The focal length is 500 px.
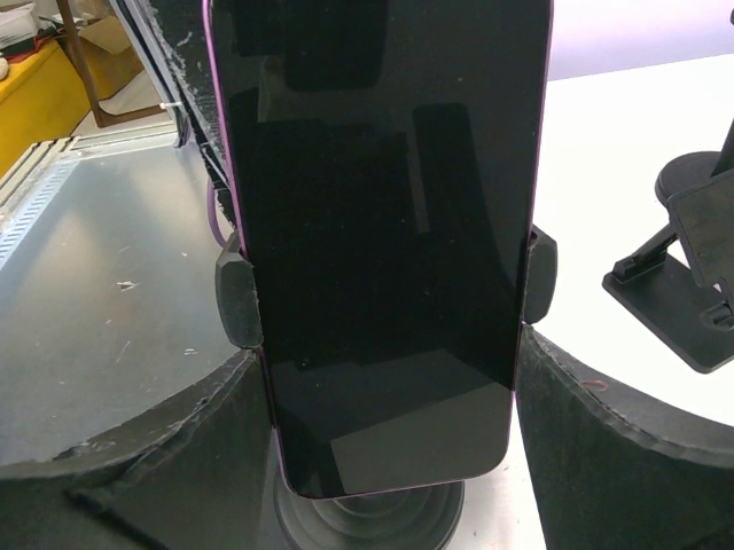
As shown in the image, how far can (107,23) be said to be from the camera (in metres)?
2.748

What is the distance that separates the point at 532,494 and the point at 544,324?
14.8cm

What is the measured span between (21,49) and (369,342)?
126.67 inches

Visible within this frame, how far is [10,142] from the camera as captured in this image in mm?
2278

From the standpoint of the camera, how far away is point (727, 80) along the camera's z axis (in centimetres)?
64.7

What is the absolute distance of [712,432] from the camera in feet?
0.244

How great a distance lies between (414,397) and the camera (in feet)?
0.449

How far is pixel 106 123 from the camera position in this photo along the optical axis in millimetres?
2654

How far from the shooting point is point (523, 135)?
0.358 ft

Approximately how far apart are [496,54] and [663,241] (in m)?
0.349

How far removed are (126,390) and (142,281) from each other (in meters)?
0.148

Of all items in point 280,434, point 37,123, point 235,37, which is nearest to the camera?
point 235,37

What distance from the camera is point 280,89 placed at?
102 millimetres

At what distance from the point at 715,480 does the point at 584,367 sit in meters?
0.052

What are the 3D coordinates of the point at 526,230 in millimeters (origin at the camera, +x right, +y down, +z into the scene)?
(39, -11, 119)

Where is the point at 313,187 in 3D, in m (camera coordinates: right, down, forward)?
(-0.012, -0.020, 0.112)

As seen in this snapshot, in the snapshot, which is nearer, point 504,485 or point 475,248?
point 475,248

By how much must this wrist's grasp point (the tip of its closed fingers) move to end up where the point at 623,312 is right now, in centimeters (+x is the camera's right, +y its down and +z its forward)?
(21.3, 1.3, 26.4)

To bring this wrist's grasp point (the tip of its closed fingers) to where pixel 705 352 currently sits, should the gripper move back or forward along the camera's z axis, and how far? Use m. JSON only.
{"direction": "forward", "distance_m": 0.214}

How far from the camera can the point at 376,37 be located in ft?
0.324

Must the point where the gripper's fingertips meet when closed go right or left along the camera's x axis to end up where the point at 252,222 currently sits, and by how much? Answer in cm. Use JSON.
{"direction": "left", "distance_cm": 3.5}

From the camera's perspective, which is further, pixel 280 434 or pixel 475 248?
pixel 280 434

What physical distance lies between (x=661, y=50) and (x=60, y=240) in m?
0.885

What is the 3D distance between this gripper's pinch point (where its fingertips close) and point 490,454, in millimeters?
47

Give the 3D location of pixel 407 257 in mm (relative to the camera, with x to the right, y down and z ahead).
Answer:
(10, -4, 119)

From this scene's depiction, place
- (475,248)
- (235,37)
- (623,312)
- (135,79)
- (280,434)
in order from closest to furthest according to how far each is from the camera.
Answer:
(235,37)
(475,248)
(280,434)
(623,312)
(135,79)

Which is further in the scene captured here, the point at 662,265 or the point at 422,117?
the point at 662,265
